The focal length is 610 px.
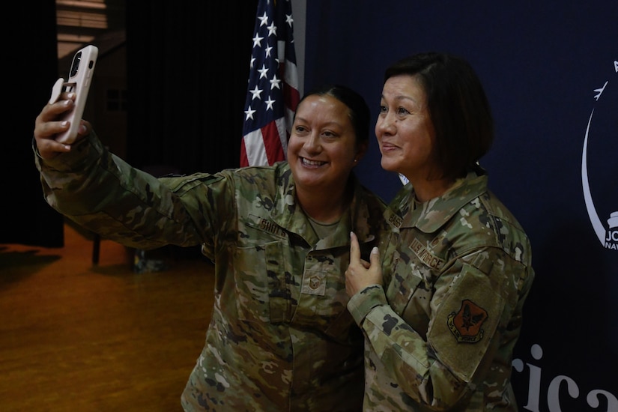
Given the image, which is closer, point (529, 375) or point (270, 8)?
point (529, 375)

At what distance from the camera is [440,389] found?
115cm

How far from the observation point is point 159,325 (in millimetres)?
3805

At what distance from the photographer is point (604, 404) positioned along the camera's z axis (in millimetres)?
1664

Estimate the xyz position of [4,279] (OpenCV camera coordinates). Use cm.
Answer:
(-237, 57, 471)

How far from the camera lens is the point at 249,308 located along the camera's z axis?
5.17 feet

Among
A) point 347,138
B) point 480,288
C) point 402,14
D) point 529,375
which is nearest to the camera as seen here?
point 480,288

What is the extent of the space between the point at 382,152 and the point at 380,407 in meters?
0.58

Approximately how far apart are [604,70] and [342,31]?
4.57ft

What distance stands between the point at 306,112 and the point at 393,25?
105 cm

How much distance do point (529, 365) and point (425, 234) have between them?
84 cm

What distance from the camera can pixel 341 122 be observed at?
1.58 meters

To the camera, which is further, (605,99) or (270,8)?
(270,8)

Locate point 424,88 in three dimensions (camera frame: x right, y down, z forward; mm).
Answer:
(245, -250, 1284)

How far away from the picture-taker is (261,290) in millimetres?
1562

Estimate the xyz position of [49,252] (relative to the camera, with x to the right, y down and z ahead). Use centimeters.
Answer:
(-236, 43, 550)

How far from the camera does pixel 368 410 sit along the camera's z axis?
4.59 feet

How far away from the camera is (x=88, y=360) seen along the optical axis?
327cm

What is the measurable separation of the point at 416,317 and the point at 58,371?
2.46 m

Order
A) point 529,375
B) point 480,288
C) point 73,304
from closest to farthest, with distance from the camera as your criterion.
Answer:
point 480,288 < point 529,375 < point 73,304

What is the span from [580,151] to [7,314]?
3626mm

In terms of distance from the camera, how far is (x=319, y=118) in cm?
157

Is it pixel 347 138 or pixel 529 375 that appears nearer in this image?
pixel 347 138
